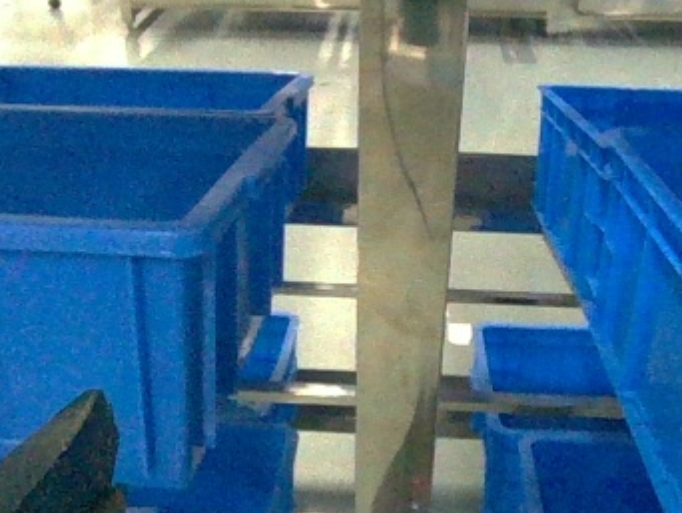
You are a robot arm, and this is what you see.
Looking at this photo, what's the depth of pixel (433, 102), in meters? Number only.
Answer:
0.293
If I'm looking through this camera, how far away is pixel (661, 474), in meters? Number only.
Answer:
0.488
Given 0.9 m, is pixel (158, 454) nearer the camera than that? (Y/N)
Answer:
Y
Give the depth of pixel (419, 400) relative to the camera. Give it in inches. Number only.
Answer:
14.5
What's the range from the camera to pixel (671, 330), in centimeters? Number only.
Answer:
49.0
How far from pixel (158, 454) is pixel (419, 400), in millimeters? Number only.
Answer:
199
